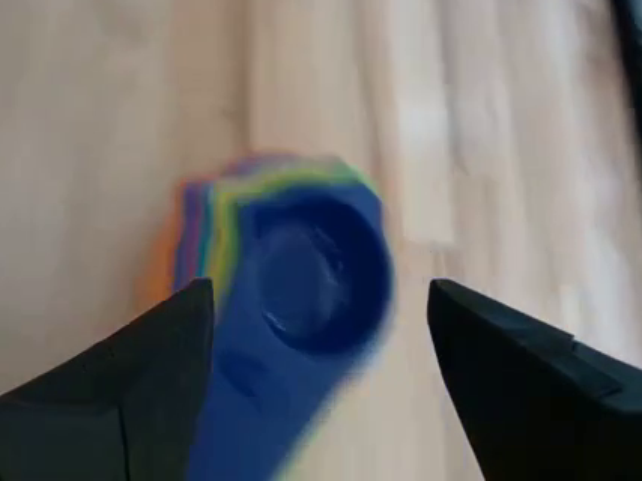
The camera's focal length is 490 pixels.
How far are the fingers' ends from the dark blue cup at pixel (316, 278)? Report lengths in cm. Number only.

4.1

